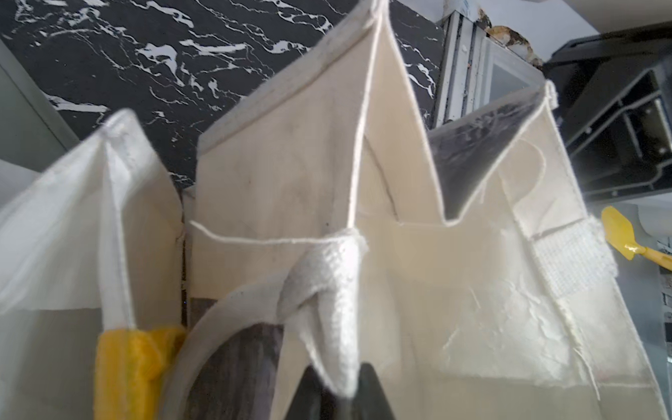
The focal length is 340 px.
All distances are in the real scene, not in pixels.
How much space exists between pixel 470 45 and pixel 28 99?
586 millimetres

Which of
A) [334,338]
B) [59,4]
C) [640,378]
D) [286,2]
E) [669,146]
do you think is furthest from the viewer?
[286,2]

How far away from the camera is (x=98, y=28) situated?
1.142 ft

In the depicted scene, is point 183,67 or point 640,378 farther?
point 183,67

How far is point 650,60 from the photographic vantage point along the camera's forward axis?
143 millimetres

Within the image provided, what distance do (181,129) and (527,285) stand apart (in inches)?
13.43

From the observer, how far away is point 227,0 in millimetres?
407

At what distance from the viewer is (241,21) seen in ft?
1.34

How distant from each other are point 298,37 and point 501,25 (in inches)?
14.55

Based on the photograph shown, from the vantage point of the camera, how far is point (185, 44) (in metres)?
0.38

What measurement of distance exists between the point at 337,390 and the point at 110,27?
1.390 ft

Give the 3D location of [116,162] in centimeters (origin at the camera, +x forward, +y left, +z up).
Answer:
(11.6, 7.5, 1.6)

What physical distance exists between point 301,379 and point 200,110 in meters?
0.34

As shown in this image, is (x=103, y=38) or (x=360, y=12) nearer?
(x=360, y=12)

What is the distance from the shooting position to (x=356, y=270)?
0.09 metres

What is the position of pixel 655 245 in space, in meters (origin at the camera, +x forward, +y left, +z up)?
(0.630, -0.607, -0.062)

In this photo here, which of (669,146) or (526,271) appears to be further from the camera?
(526,271)

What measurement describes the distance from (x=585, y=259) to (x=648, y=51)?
0.318 ft

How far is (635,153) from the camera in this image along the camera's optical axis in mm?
158

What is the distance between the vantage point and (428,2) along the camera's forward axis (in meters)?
0.56

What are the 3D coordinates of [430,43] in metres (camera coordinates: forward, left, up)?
(0.517, -0.149, 0.246)

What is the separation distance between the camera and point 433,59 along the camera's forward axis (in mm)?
514

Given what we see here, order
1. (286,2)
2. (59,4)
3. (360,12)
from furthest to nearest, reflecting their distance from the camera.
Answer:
1. (286,2)
2. (59,4)
3. (360,12)
